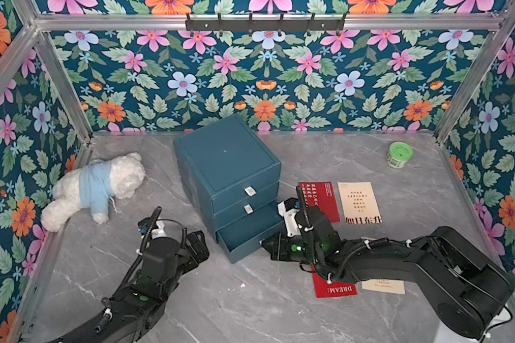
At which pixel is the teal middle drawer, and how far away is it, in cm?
(244, 214), 92.2 cm
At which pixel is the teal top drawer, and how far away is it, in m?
(269, 191), 0.902 m
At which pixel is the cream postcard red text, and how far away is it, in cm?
(359, 201), 106.0 cm
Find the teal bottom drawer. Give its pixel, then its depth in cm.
(242, 242), 89.9 cm
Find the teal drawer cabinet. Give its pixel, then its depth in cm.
(236, 176), 83.1 cm
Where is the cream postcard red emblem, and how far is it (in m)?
(371, 283), 0.903 m
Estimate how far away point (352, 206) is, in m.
1.048
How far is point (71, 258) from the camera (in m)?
0.950
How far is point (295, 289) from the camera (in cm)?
90.1
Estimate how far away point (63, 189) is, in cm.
100.7
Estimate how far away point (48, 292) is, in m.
0.902
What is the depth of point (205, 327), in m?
0.847
